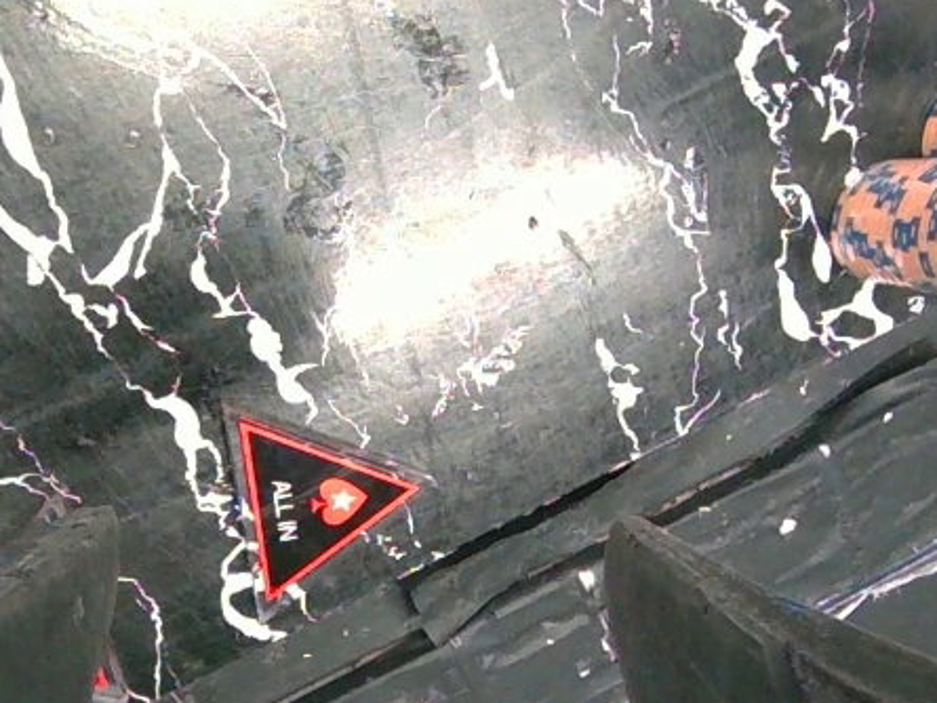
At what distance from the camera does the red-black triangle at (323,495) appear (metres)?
0.278m

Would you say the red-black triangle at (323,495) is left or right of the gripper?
Left

